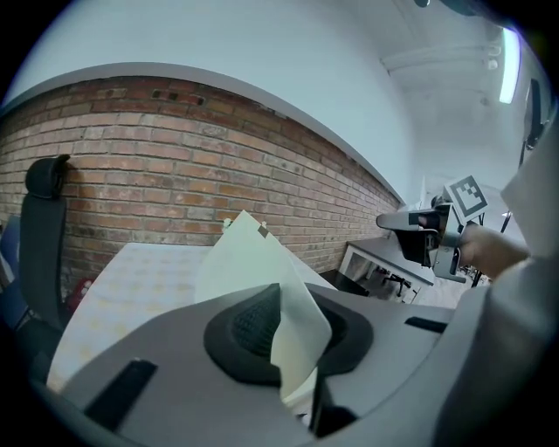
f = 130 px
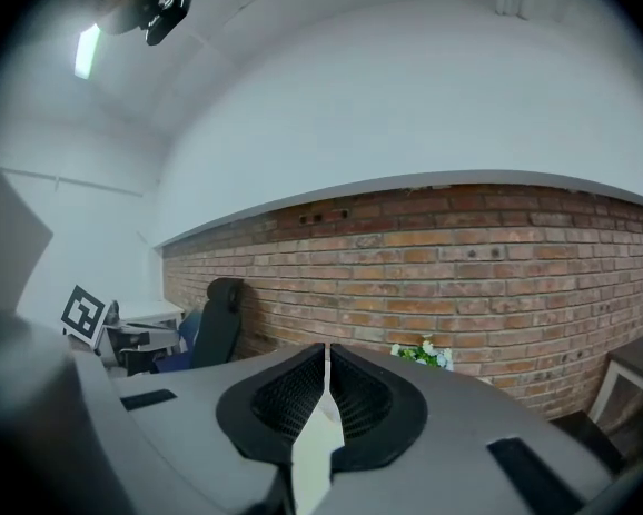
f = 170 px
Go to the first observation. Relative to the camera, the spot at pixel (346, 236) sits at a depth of forty-six inches.
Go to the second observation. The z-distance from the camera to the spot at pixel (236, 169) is thirty-one inches.
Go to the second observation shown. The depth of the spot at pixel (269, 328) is thirty-two inches.
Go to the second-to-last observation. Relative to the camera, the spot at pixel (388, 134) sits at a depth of thirty-five inches.
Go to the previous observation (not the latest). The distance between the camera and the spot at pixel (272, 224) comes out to twenty-eight inches.
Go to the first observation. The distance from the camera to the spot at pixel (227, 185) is twenty-one inches.
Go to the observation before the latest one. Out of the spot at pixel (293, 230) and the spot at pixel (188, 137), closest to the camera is the spot at pixel (188, 137).
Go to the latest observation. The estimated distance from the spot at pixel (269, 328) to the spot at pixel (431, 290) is thirty inches.
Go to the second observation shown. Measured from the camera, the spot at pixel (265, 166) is twenty-seven inches away.
